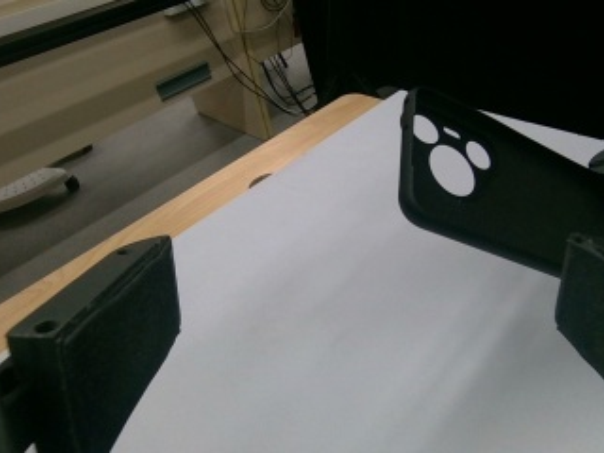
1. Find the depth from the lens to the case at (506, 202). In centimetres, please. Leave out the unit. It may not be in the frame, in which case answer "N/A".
19.8
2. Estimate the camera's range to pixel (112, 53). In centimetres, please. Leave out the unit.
126.6
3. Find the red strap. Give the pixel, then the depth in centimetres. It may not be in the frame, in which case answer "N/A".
N/A
